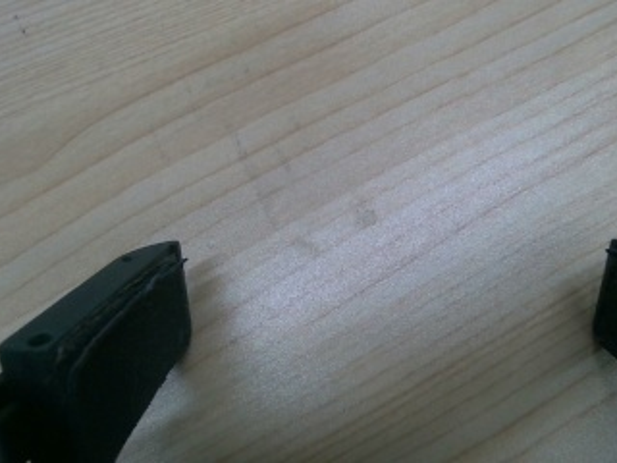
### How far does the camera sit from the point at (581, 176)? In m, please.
About 0.100 meters

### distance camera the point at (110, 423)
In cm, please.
About 6.5 centimeters

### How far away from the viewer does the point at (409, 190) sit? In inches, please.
About 4.1 inches

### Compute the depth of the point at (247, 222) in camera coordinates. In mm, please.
About 106 millimeters

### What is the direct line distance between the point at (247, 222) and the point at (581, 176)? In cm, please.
About 8.5 centimeters

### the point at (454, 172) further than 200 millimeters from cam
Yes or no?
No

